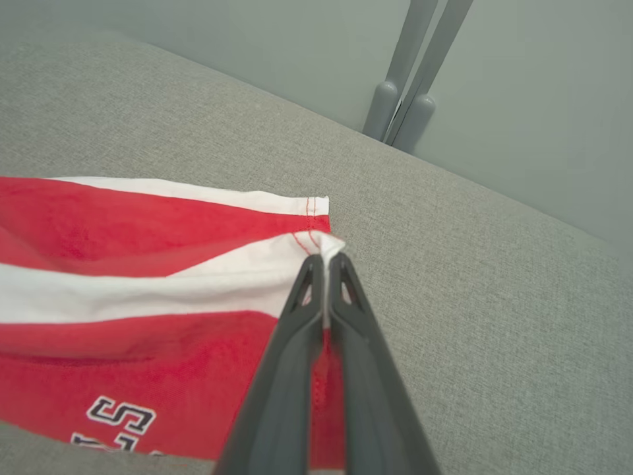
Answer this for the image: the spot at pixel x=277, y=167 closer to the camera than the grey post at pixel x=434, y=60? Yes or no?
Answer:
Yes.
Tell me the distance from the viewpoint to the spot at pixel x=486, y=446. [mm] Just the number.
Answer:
203
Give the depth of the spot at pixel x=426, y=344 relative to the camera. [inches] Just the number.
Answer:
8.9
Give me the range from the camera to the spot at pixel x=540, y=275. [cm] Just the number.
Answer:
27.6
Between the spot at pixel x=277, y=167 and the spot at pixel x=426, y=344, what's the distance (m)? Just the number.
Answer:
0.185
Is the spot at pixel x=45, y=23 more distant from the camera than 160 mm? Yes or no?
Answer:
Yes.
